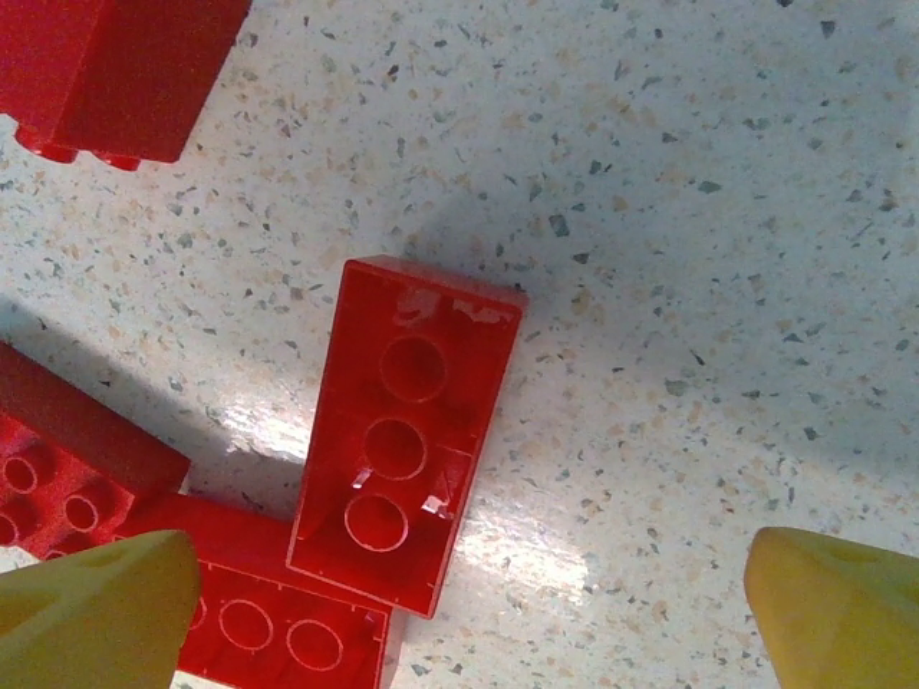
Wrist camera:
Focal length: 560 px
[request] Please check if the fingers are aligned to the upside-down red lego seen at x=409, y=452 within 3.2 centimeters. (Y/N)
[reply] Y.
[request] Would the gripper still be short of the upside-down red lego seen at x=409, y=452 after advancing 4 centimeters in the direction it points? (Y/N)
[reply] N.
